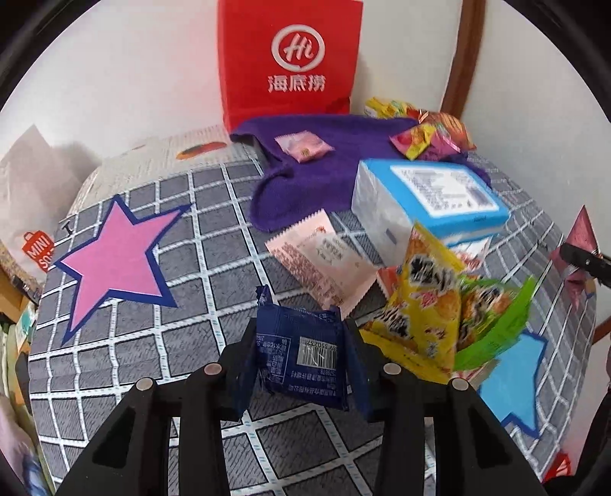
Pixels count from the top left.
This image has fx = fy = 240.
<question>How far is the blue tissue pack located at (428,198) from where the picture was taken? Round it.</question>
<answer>~0.15 m</answer>
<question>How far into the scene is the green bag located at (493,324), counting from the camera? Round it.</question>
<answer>~0.09 m</answer>
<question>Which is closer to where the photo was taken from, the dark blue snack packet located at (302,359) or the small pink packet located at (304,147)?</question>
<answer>the dark blue snack packet</answer>
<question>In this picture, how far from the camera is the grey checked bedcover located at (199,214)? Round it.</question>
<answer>~0.21 m</answer>
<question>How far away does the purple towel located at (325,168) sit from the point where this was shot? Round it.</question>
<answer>~0.26 m</answer>
